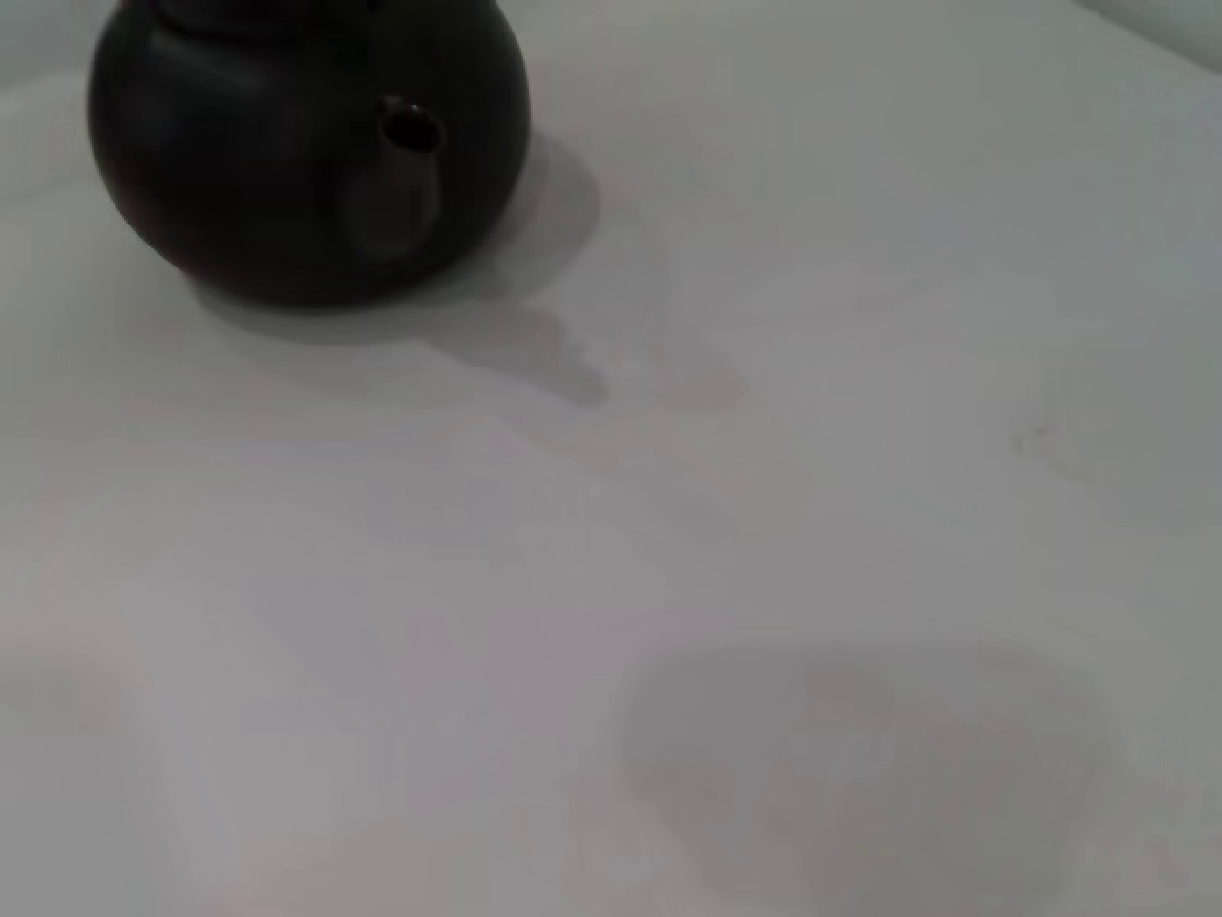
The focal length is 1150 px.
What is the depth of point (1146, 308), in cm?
35.5
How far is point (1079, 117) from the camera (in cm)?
43.0
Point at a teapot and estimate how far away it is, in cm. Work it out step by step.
Pixel: (306, 144)
Edges: (94, 154), (526, 154)
Span in the image = 526 - 94 = 432 px
Real span ~ 12.6 cm
Distance from the camera = focal length * real span / span in the image = 1150 * 12.6 / 432 = 33.5 cm
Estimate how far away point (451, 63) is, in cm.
33.4
